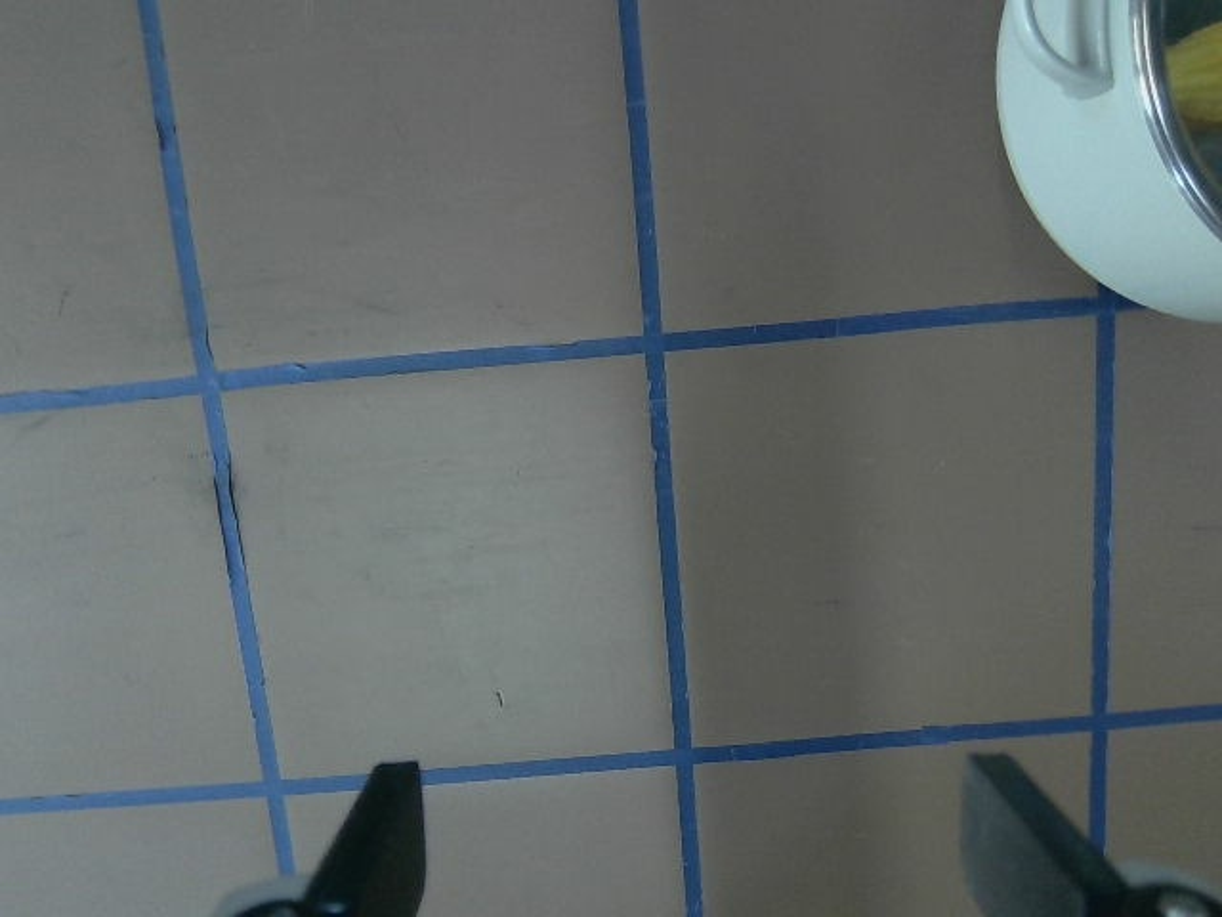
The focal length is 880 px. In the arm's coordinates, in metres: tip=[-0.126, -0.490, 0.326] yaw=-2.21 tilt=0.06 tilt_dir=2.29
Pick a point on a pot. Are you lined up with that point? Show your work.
Pot: pixel (1114, 170)
Going straight down, the gripper lands at: (646, 471)
Gap right in the picture ≈ 0.188 m
Gap up in the picture ≈ 0.141 m
Picture right, in the arm's axes = (cos(yaw), sin(yaw)) = (cos(-2.21), sin(-2.21)) = (-0.597, -0.803)
Picture up, in the arm's axes = (-sin(yaw), cos(yaw)) = (0.803, -0.597)
Move = gap right × picture right + gap up × picture up = 0.188 × (-0.597, -0.803) + 0.141 × (0.803, -0.597) = (0.001, -0.235) m
Goal = tip + move = (-0.126, -0.490) + (0.001, -0.235) = (-0.125, -0.725) m
Distance to move = √(0.001² + (-0.235)²) = 0.235 m
Lined up (within 0.02 m)? 0.235 ≥ 0.02, so no
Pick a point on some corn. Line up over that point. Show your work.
Corn: pixel (1194, 58)
Going straight down, the gripper lands at: (646, 471)
Gap right in the picture ≈ 0.233 m
Gap up in the picture ≈ 0.192 m
Picture right, in the arm's axes = (cos(yaw), sin(yaw)) = (cos(-2.21), sin(-2.21)) = (-0.597, -0.803)
Picture up, in the arm's axes = (-sin(yaw), cos(yaw)) = (0.803, -0.597)
Move = gap right × picture right + gap up × picture up = 0.233 × (-0.597, -0.803) + 0.192 × (0.803, -0.597) = (0.015, -0.302) m
Goal = tip + move = (-0.126, -0.490) + (0.015, -0.302) = (-0.111, -0.792) m
Distance to move = √(0.015² + (-0.302)²) = 0.302 m
Lined up already (within 0.02 m)? 0.302 ≥ 0.02, so no
